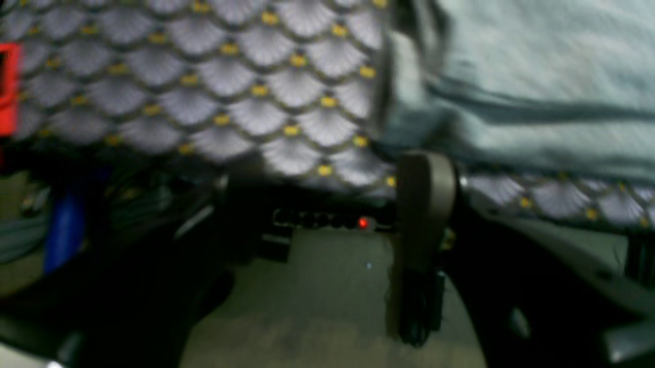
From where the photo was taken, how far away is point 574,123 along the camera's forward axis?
0.16 m

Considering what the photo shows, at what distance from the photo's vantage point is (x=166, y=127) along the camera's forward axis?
0.514 ft

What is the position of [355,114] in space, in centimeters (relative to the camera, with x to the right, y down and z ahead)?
(1.3, -4.1, 15.8)

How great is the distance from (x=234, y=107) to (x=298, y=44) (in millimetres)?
50

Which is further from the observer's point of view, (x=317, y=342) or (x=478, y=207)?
(x=317, y=342)

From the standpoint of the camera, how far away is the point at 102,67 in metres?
0.15

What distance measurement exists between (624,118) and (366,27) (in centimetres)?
15.8

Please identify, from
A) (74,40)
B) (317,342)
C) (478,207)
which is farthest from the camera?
(317,342)

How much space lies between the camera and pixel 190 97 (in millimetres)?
156

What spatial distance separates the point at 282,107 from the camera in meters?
0.16

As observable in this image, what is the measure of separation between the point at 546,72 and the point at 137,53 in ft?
0.76

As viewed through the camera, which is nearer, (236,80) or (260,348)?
(236,80)

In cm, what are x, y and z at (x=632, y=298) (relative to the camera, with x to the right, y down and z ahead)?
(5.2, 1.9, 4.7)

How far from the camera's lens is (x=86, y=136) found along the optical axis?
156mm

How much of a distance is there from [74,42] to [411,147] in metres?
0.20

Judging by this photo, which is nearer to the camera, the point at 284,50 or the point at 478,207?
the point at 478,207

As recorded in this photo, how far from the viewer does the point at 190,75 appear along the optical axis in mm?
155

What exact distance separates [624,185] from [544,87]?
0.08 meters

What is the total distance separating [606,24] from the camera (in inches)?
6.09

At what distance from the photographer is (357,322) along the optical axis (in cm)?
98.7

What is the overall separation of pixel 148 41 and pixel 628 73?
27.3 cm

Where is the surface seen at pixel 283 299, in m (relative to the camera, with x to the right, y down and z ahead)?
(-0.176, 0.398, 0.983)

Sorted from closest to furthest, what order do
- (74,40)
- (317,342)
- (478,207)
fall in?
(478,207)
(74,40)
(317,342)
